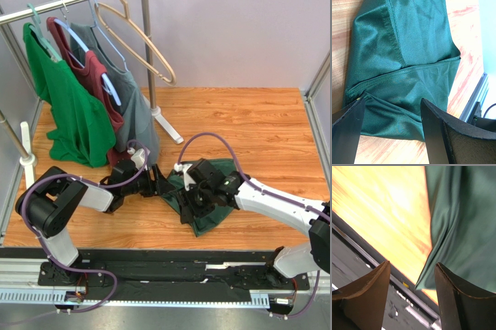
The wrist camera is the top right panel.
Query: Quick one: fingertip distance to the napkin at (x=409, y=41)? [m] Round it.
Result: It measures 0.10 meters.
